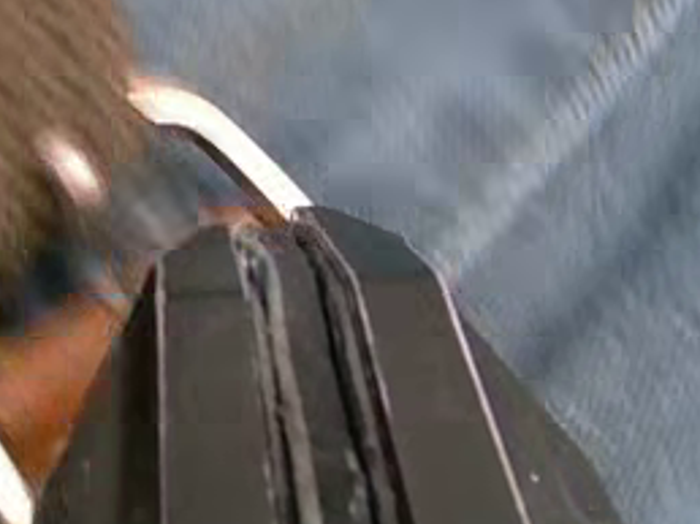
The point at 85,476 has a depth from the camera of 6 cm.
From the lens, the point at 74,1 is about 10 cm away.
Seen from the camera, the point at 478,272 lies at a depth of 12 cm.
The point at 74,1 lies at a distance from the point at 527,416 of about 6 cm.
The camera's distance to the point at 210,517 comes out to 6 cm.
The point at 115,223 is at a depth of 11 cm.
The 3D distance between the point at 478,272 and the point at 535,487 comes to 6 cm.
